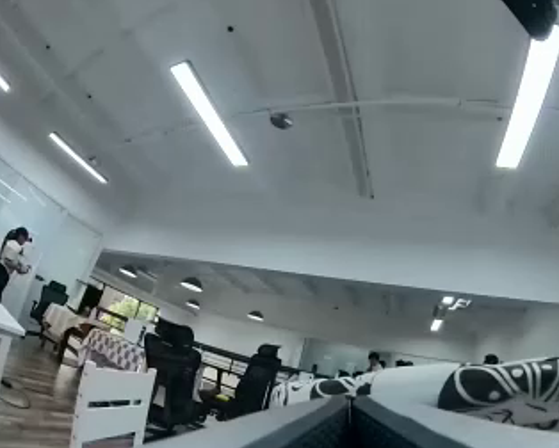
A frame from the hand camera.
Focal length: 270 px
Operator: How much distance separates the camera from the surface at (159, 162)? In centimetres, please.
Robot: Estimated at 491.7 cm.
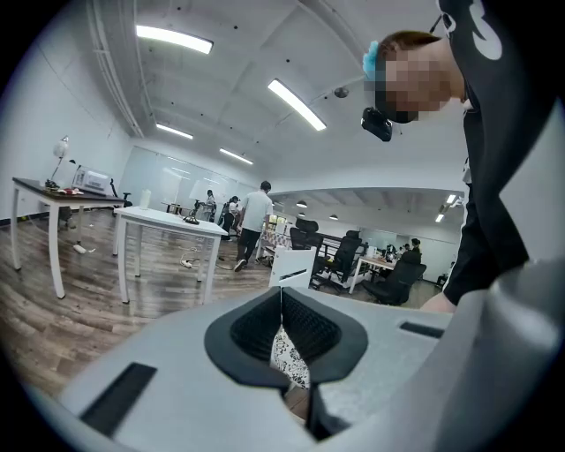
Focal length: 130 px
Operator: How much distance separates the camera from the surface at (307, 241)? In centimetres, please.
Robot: Estimated at 177.8 cm.
